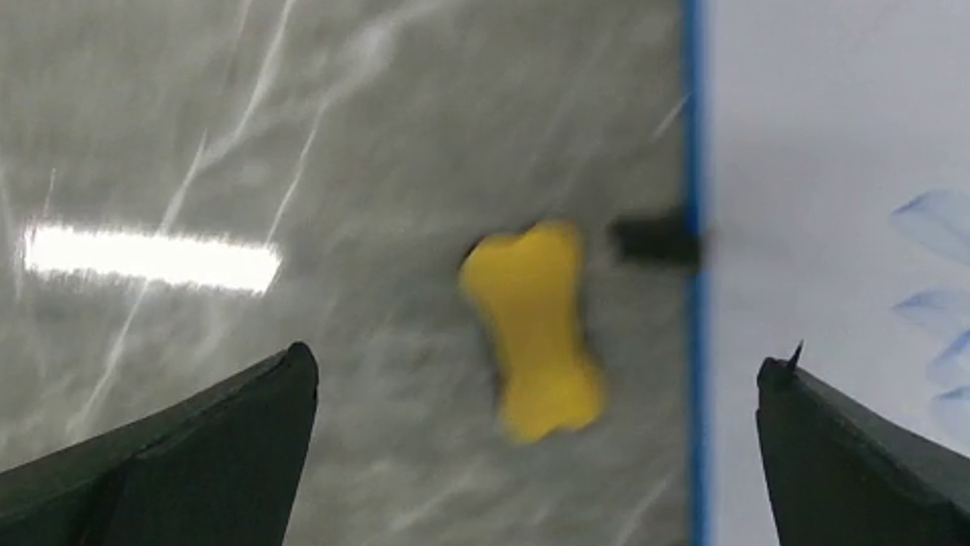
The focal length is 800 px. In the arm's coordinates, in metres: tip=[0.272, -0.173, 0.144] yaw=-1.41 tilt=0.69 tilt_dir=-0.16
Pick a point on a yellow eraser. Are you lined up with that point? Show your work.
Yellow eraser: at (520, 279)
Spot straight below the gripper: (455, 242)
Offset right in the picture: about 0.018 m
Offset up in the picture: about -0.009 m
Picture right, in the arm's axes = (cos(yaw), sin(yaw)) = (cos(-1.41), sin(-1.41)) = (0.160, -0.987)
Picture up, in the arm's axes = (-sin(yaw), cos(yaw)) = (0.987, 0.160)
Move = offset right * picture right + offset up * picture up = 0.018 * (0.160, -0.987) + (-0.009) * (0.987, 0.160) = (-0.006, -0.019) m
New position = tip + move = (0.272, -0.173) + (-0.006, -0.019) = (0.266, -0.192) m
Distance to move = sqrt((-0.006)^2 + (-0.019)^2) = 0.01992 m
Lined up (within 0.02 m)? 0.01992 < 0.02, so yes
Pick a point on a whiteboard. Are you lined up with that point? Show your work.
Whiteboard: at (954, 116)
Spot straight below the gripper: (455, 242)
Offset right in the picture: about 0.132 m
Offset up in the picture: about 0.046 m
Picture right, in the arm's axes = (cos(yaw), sin(yaw)) = (cos(-1.41), sin(-1.41)) = (0.160, -0.987)
Picture up, in the arm's axes = (-sin(yaw), cos(yaw)) = (0.987, 0.160)
Move = offset right * picture right + offset up * picture up = 0.132 * (0.160, -0.987) + 0.046 * (0.987, 0.160) = (0.067, -0.123) m
New position = tip + move = (0.272, -0.173) + (0.067, -0.123) = (0.339, -0.296) m
Distance to move = sqrt(0.067^2 + (-0.123)^2) = 0.140 m
Lined up (within 0.02 m)? 0.140 >= 0.02, so no
